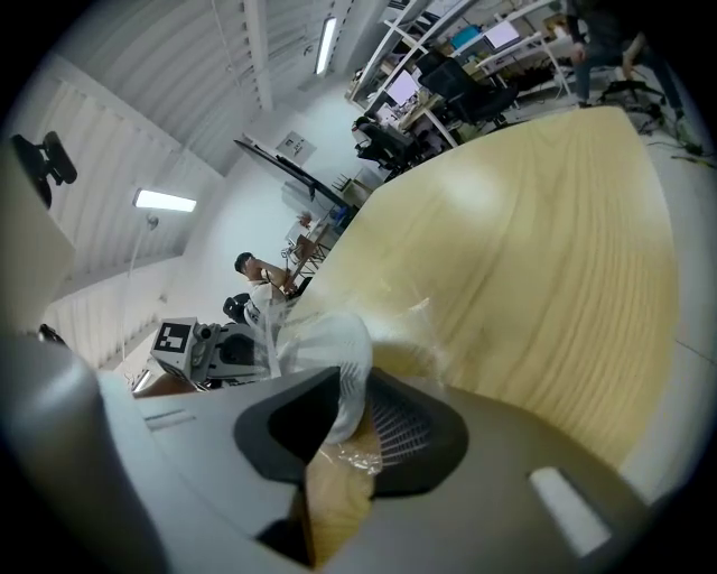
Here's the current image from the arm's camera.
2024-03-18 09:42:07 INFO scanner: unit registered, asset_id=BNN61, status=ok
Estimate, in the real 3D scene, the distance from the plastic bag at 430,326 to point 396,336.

roughly 3.4 centimetres

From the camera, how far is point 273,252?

roughly 294.0 centimetres

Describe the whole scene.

A gripper in the foreground holds something white with clear plastic around it, next to a large light wood tabletop. Behind it are desks with monitors, black office chairs and a couple of people. The room has white walls, a ribbed white ceiling and bright strip lights.

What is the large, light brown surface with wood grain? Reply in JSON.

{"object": "wooden tabletop"}

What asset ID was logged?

BNN61

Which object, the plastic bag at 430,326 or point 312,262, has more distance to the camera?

point 312,262

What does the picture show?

A gripper with black fingertips holds a white item in clear plastic beside a wooden table in a workspace.

